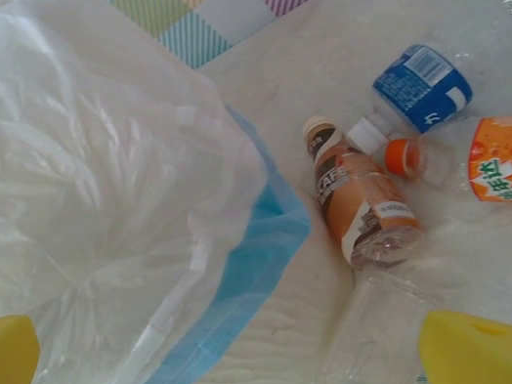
Which way across the photo must the orange label seen at x=498, y=159 be dragged so that it reaches the brown label seen at x=363, y=204? Answer right or left. Format: JSON
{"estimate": "left"}
Going by the photo, to move the blue label seen at x=420, y=84 to where the orange label seen at x=498, y=159 is, would you go right or left? Format: JSON
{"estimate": "right"}
To get the blue label seen at x=420, y=84 to the brown label seen at x=363, y=204, which way does it have to go in the frame: down or up? Format: JSON
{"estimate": "down"}
Up or down in the image: which way must the blue label seen at x=420, y=84 move to reach the orange label seen at x=498, y=159? Format: JSON
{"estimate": "down"}
